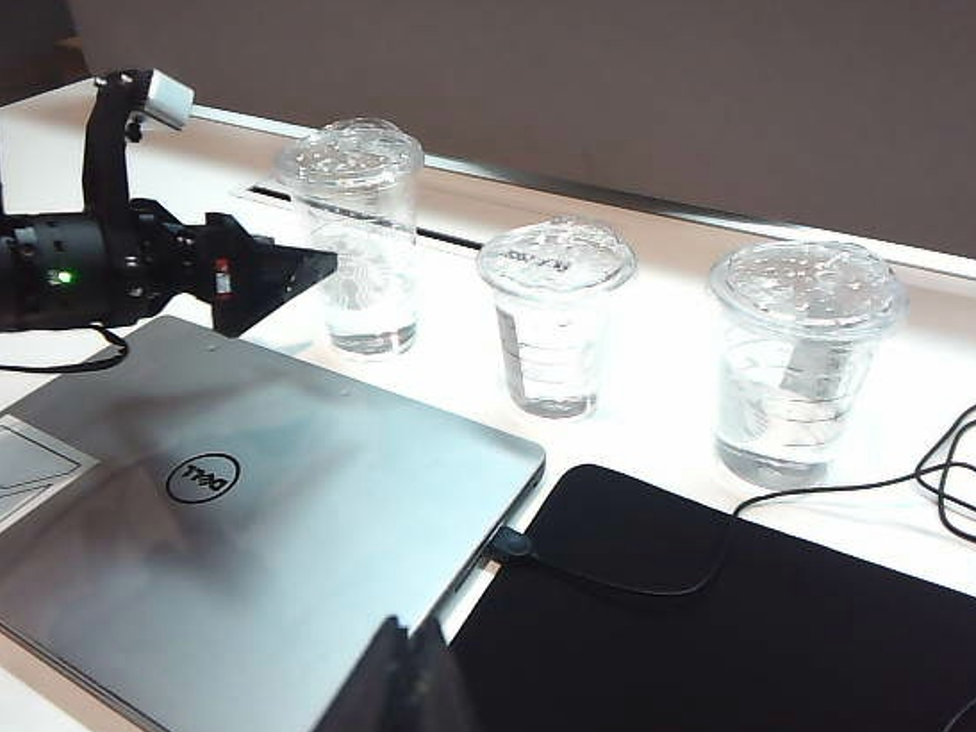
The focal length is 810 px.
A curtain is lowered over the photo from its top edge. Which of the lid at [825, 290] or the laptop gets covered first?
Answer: the lid
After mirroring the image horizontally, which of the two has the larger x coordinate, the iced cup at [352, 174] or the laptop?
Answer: the laptop
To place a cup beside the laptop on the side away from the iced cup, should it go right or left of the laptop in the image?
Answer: left
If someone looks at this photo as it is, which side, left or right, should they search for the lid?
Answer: right
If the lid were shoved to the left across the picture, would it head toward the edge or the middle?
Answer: the middle
